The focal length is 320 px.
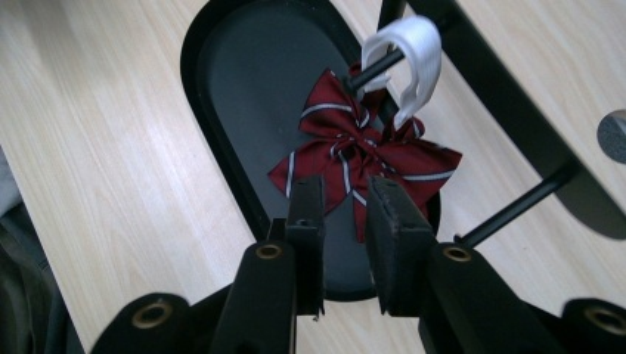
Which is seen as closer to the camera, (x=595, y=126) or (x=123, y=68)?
(x=595, y=126)

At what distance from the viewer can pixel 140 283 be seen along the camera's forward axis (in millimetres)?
294

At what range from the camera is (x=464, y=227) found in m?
0.277

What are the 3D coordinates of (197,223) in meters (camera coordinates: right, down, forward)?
(-0.107, 0.043, 0.297)

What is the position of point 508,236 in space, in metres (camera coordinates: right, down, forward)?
(0.168, 0.051, 0.273)

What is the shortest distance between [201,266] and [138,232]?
7.0 centimetres

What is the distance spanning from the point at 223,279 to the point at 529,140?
0.848 ft

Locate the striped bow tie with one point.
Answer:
(355, 158)

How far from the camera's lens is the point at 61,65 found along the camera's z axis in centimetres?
33.0

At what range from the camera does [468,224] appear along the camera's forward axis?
0.908 ft

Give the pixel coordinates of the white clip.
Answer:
(402, 62)

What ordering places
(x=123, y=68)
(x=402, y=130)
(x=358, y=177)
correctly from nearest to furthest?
(x=402, y=130) < (x=358, y=177) < (x=123, y=68)

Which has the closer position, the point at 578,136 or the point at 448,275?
the point at 448,275

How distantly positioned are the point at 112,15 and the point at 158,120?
0.422 feet

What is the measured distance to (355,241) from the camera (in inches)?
11.03

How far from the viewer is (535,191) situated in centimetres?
10.5

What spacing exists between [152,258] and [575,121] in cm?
39.9

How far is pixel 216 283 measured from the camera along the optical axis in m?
0.288

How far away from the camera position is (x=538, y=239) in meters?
0.270
